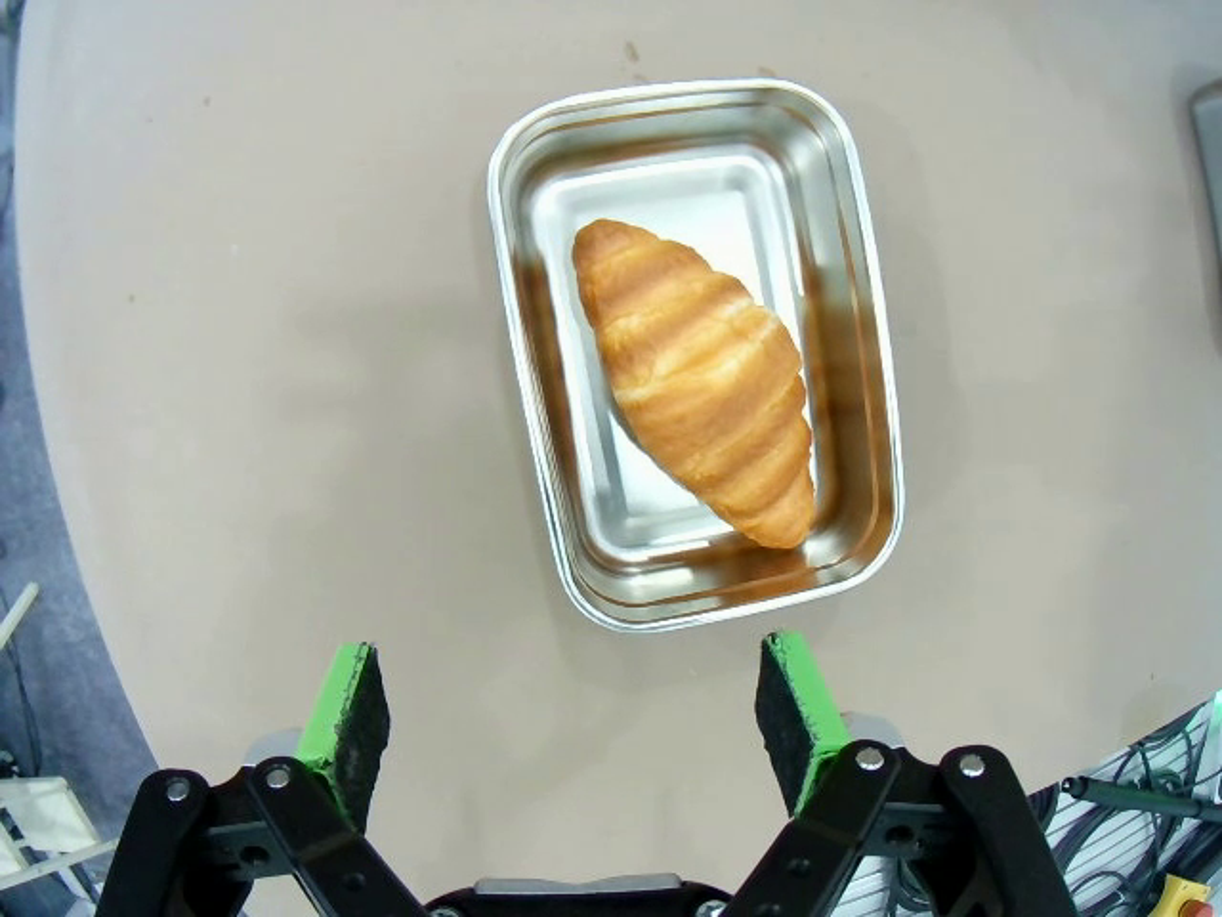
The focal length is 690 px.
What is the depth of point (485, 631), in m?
0.302
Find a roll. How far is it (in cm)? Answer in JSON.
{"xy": [697, 379], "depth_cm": 24.9}
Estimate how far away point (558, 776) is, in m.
0.320
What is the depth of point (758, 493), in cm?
26.4
